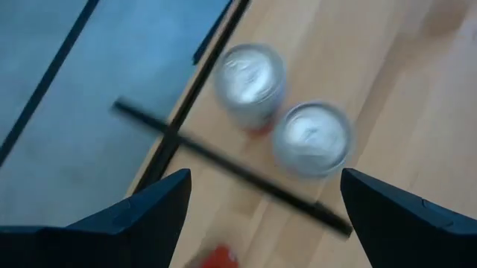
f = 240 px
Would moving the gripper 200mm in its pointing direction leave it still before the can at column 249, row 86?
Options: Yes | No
No
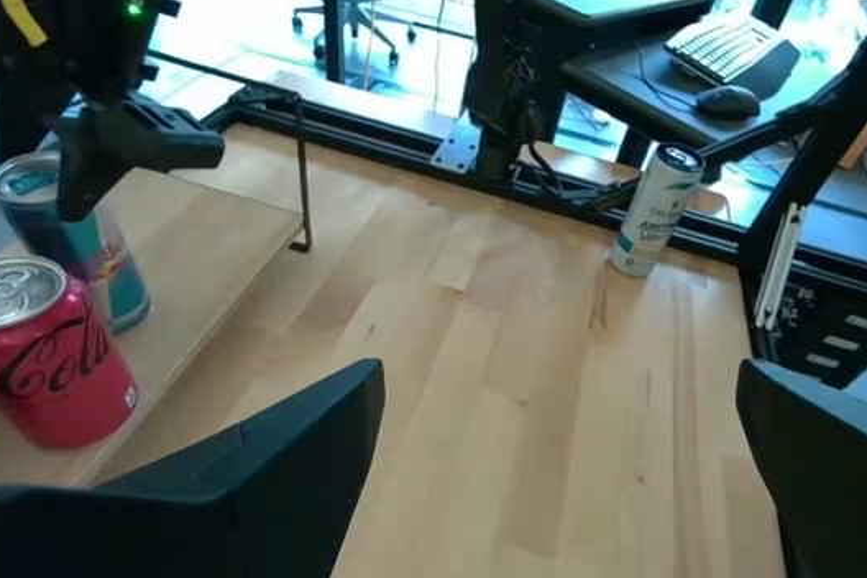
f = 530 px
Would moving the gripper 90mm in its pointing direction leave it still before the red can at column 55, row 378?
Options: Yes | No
Yes
